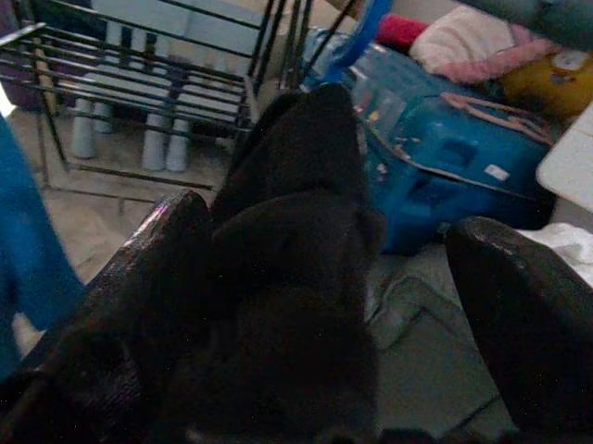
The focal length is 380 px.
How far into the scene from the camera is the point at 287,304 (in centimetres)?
10.6

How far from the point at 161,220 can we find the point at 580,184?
1.795 feet

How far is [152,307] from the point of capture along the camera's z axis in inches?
2.50

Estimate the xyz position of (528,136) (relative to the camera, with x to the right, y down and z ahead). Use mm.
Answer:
(352, -122, 565)

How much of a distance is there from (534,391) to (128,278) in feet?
0.24

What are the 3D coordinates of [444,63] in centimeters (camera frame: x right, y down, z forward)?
(25.4, -26.3, 63.9)

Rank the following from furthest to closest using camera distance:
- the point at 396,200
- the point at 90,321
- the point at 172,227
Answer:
the point at 396,200
the point at 172,227
the point at 90,321

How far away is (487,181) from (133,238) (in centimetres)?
56.5

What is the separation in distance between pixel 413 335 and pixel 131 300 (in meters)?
0.56

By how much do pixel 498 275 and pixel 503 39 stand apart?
0.67m

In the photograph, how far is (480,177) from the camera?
537 millimetres

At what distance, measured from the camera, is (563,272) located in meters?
0.07

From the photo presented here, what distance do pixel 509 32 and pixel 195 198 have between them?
2.267 ft

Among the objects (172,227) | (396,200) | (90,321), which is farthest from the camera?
(396,200)

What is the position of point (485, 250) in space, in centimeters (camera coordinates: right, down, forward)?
(4.1, 0.7, 8.1)

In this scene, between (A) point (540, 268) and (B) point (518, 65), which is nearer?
(A) point (540, 268)

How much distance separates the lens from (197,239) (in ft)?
0.29

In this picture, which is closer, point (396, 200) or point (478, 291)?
point (478, 291)

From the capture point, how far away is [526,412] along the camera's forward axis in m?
0.07

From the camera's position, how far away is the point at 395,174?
53.0cm

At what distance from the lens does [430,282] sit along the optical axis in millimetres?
498

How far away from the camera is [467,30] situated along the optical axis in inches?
24.24
